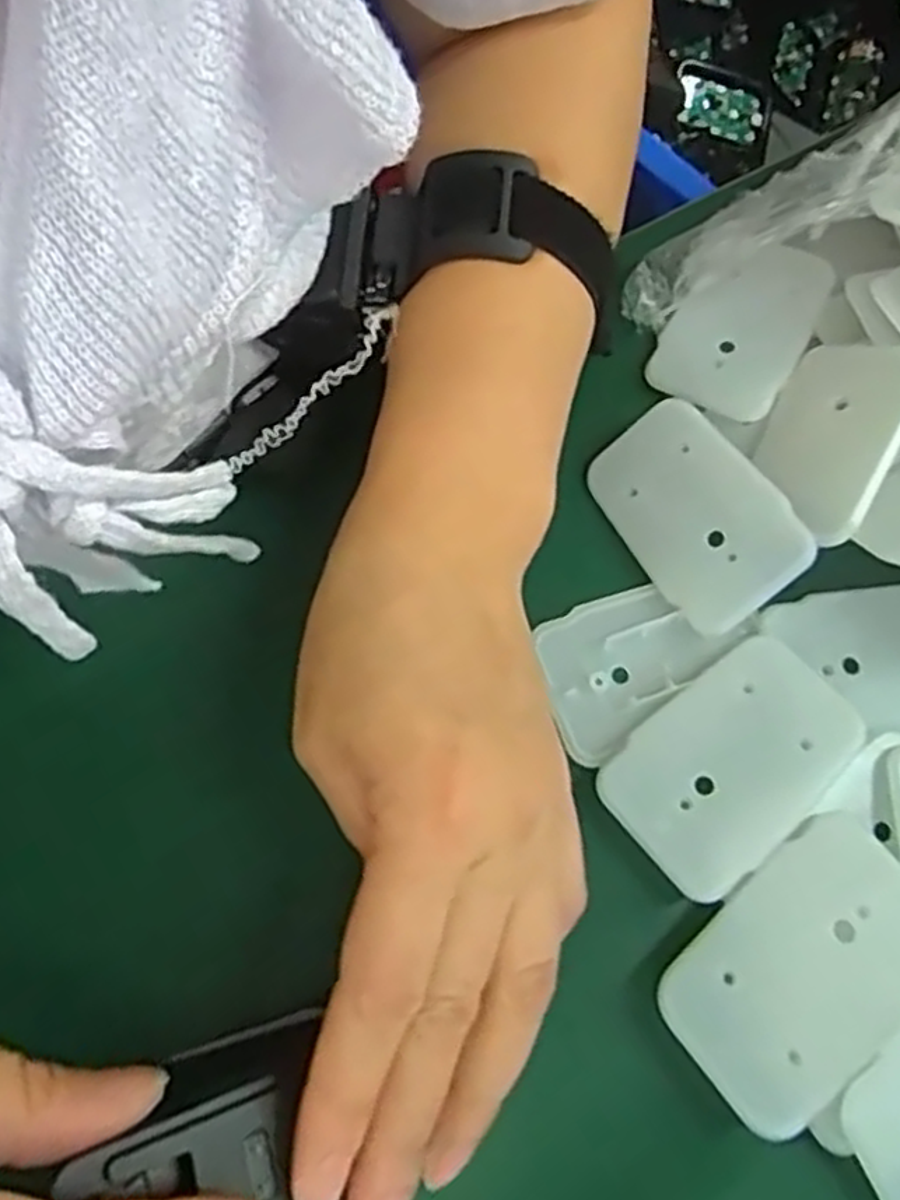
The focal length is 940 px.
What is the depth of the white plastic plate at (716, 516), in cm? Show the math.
Edge pixels: (627, 429), (769, 600)
Actual span ≈ 6.7 cm
Span in pixels = √((769 − 627)² + (600 − 429)²) = 222 px
Distance from the camera = focal length × actual span / span in pixels = 940 × 6.7 / 222 = 28.4 cm
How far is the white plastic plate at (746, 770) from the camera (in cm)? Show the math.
Edge pixels: (822, 677), (646, 854)
Actual span ≈ 6.7 cm
Span in pixels = √((822 − 646)² + (854 − 677)²) = 250 px
Distance from the camera = focal length × actual span / span in pixels = 940 × 6.7 / 250 = 25.2 cm
